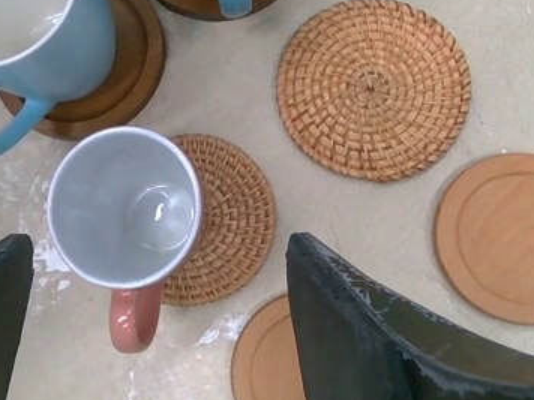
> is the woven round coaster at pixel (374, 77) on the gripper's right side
Yes
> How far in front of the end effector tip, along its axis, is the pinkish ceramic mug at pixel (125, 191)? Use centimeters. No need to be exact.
12 centimeters
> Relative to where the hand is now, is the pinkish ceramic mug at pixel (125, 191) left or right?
Left
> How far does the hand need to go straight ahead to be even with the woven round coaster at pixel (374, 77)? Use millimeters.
173 millimeters
